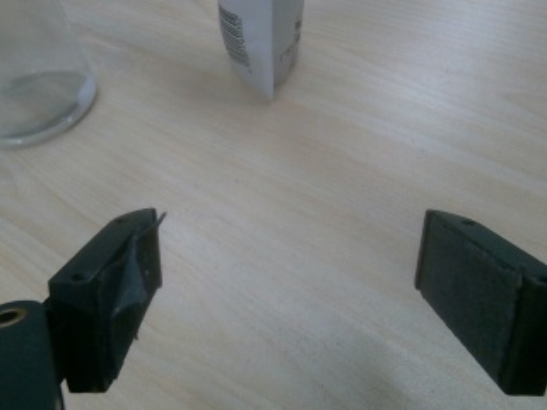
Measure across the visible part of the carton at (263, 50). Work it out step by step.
True span ≈ 4.0 cm
Edge pixels: (226, 50), (298, 50)
Span in the image = 298 - 226 = 72 px
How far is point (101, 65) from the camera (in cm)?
25.0
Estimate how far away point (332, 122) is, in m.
0.198
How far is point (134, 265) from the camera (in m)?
0.079
